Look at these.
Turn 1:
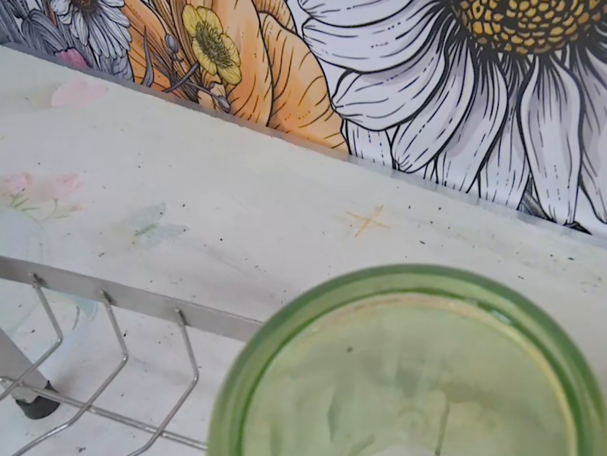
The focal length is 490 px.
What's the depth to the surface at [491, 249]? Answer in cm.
30.0 centimetres
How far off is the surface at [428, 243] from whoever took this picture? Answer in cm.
31.6 centimetres
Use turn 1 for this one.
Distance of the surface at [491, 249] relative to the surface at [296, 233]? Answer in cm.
13.0 centimetres
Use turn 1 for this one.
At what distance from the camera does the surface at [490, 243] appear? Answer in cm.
30.4 centimetres
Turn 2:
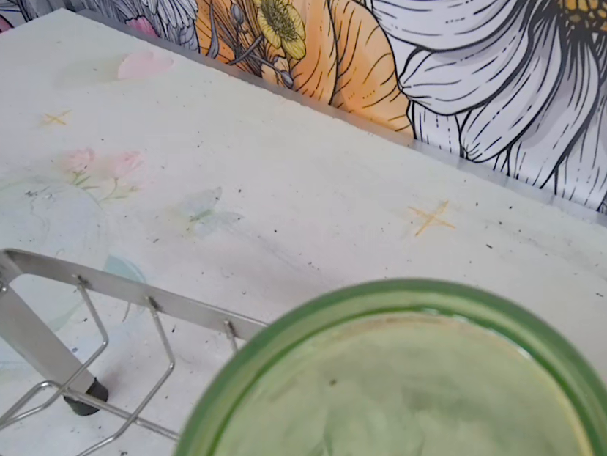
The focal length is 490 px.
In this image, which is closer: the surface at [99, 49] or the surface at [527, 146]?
The surface at [527, 146]
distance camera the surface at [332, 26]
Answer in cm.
41.1 centimetres
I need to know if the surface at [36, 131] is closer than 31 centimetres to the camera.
Nope
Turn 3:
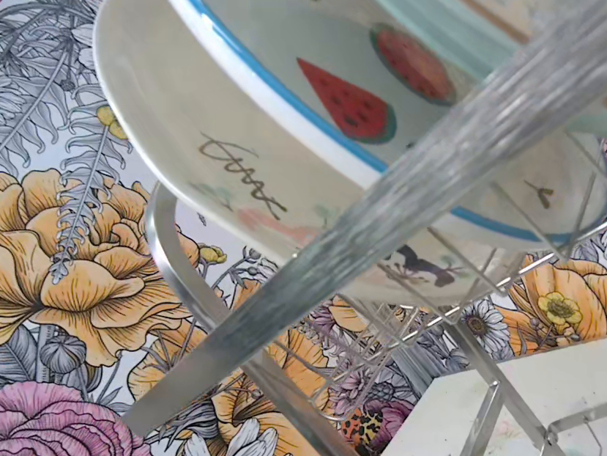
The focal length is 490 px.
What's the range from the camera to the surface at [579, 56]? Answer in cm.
6.8 centimetres
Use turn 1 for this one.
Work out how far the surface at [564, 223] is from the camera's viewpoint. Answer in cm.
33.4 centimetres
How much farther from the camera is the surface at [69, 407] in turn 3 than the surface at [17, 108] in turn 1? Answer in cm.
19.9 centimetres
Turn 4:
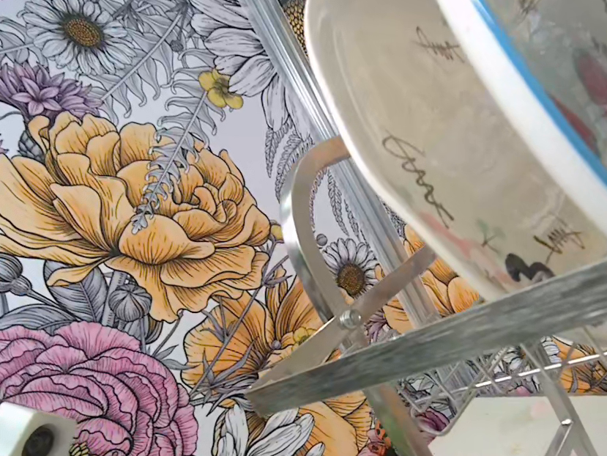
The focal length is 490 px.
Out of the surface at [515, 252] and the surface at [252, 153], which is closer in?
The surface at [515, 252]
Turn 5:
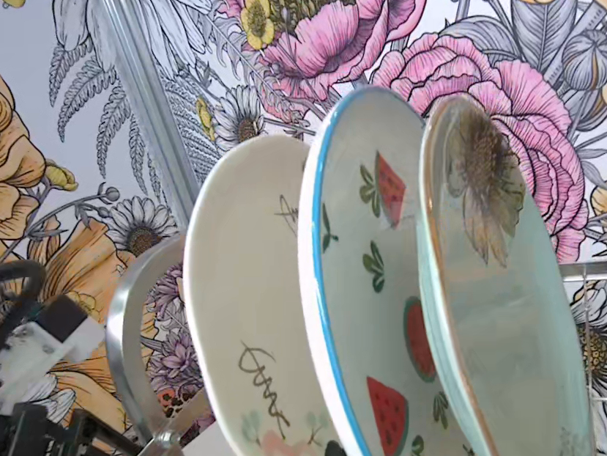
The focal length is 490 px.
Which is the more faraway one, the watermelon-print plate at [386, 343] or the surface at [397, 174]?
The surface at [397, 174]
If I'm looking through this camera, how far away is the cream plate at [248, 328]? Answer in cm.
22.7 centimetres
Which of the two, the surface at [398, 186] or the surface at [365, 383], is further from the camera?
The surface at [398, 186]
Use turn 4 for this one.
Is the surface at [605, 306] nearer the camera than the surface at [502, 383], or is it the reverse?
The surface at [605, 306]
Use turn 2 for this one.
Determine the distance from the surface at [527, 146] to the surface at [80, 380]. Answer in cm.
29.0 centimetres
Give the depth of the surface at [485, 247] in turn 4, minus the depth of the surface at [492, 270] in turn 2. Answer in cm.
-8.1 centimetres
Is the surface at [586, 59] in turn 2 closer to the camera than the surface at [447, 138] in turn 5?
Nope
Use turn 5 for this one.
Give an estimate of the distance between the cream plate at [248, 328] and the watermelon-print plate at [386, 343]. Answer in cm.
6.3 centimetres
